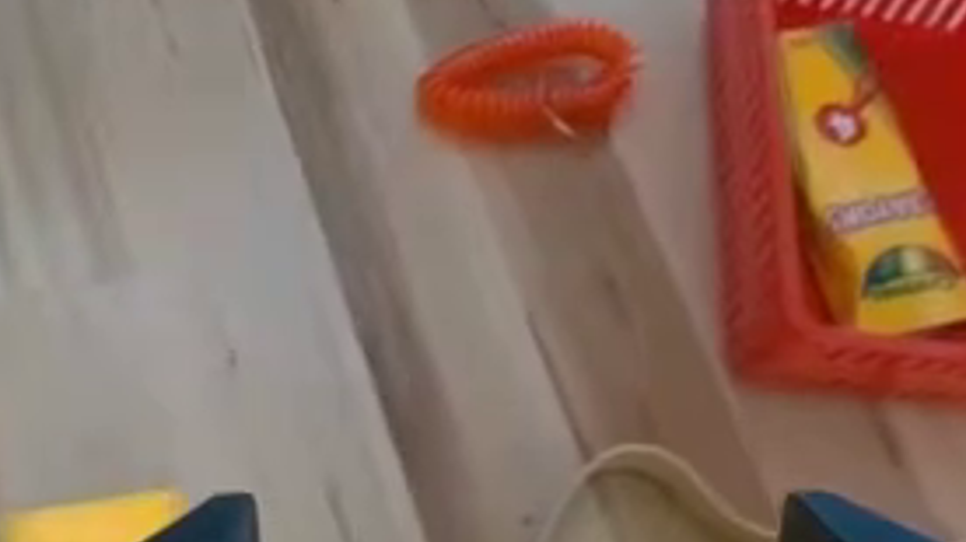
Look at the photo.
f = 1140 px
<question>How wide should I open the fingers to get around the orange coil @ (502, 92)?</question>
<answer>~3.2cm</answer>
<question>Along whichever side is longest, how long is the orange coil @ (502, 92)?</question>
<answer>~6.0cm</answer>
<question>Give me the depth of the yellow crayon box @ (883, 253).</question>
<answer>~29.7cm</answer>
